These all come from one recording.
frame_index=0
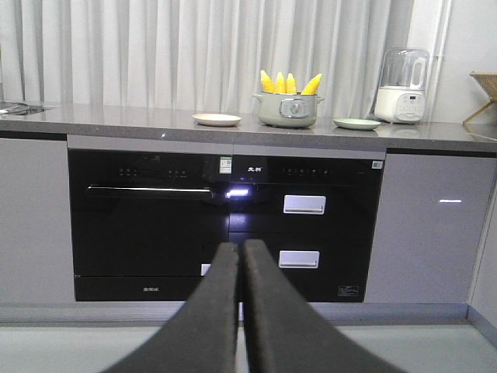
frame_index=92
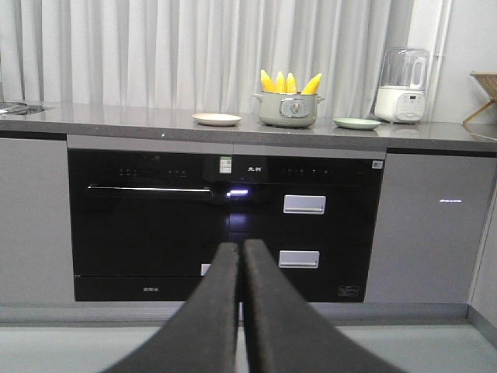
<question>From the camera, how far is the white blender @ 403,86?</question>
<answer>about 187 cm</answer>
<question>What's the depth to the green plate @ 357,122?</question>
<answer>about 170 cm</answer>
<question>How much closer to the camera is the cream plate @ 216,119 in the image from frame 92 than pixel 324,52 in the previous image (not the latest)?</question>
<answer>41 cm</answer>
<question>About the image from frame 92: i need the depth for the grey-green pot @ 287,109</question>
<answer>about 148 cm</answer>
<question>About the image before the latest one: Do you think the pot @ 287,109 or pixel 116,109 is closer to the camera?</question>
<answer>the pot @ 287,109</answer>
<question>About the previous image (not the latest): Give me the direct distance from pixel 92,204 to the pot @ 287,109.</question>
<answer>about 81 cm</answer>
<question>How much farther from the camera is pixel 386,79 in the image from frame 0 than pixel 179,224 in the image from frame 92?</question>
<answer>50 cm</answer>
